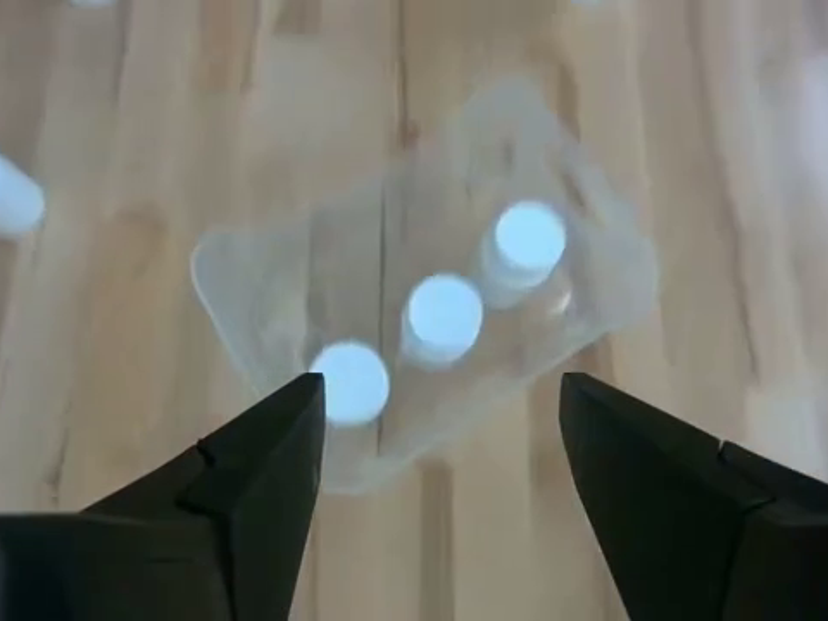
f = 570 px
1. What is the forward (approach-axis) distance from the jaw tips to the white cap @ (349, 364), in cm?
13.7
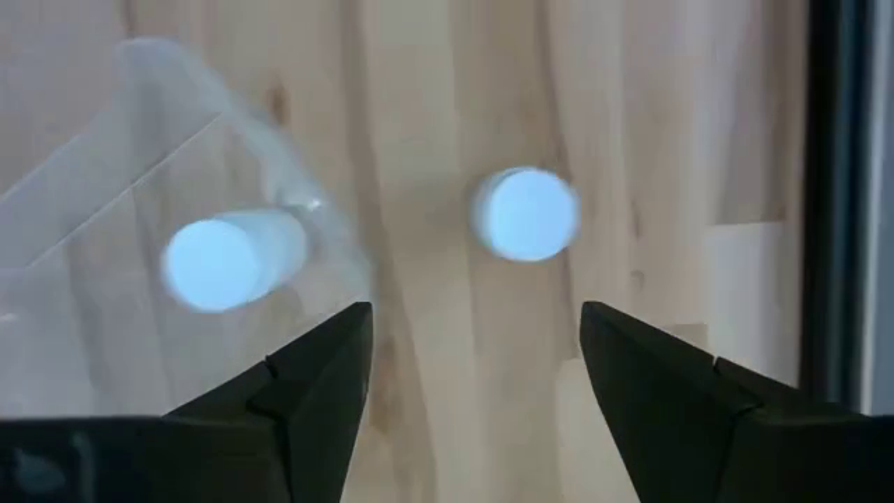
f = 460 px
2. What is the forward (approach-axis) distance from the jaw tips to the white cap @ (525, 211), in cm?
7.9
